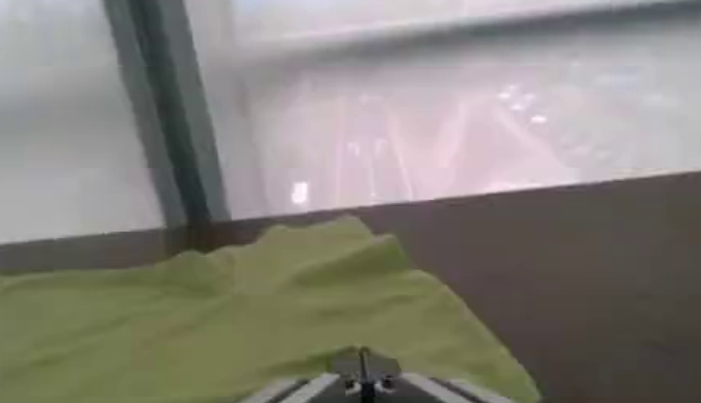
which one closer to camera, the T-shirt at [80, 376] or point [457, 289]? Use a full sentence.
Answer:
Between the T-shirt at [80, 376] and point [457, 289], the one more in the foreground is the T-shirt at [80, 376].
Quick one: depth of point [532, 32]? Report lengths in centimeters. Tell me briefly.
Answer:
In camera coordinates, point [532, 32] has a depth of 68.5 cm.
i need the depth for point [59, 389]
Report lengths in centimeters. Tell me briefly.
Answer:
Point [59, 389] lies at roughly 34.3 cm from the camera.
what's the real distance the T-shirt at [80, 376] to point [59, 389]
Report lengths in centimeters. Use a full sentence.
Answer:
The estimated distance from point [59, 389] to the T-shirt at [80, 376] is 1.5 cm.
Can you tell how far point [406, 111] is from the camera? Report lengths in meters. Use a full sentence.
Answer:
Relative to the camera, point [406, 111] sits at a depth of 0.715 m.
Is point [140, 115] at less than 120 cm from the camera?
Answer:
yes
